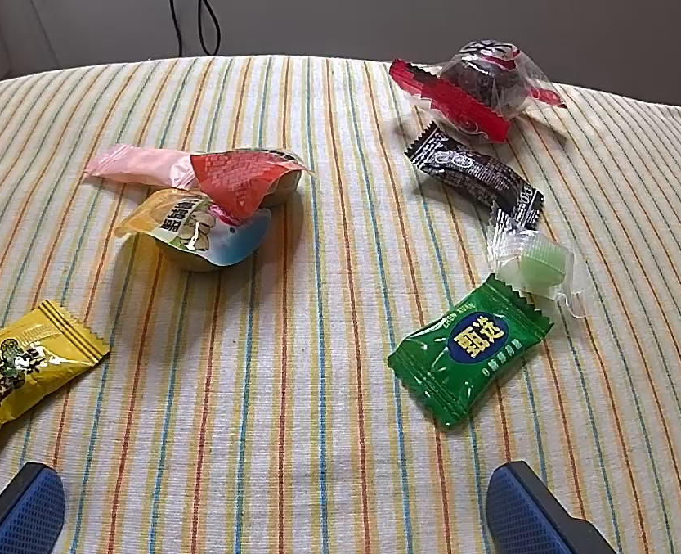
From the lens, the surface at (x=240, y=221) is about 5.4 in away.
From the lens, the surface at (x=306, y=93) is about 8.4 in away.
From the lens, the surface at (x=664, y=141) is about 9.0 in away.
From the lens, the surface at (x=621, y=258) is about 6.6 in away.
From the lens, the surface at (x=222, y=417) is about 4.5 in away.
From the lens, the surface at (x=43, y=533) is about 3.3 in away.
